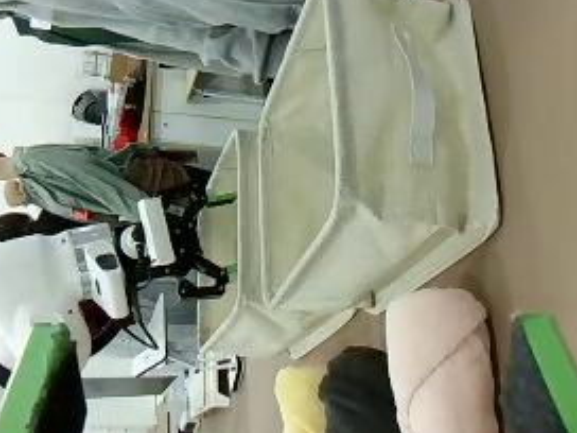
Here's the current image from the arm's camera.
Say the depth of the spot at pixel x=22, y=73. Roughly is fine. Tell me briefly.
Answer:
About 4825 mm.
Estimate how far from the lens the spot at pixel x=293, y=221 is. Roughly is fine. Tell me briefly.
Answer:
Looks like 814 mm.
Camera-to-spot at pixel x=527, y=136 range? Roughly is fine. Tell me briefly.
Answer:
Somewhere near 535 mm.
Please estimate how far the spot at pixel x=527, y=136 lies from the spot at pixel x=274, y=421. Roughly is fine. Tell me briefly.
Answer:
approx 748 mm
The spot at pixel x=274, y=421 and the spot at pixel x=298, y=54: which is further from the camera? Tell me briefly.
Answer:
The spot at pixel x=274, y=421 is more distant.
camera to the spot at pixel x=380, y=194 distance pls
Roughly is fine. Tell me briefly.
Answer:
541 mm from the camera.
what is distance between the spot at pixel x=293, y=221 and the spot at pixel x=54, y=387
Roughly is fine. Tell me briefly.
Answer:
My estimate is 697 mm.
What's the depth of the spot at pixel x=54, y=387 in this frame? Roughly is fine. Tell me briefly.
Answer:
About 119 mm from the camera.
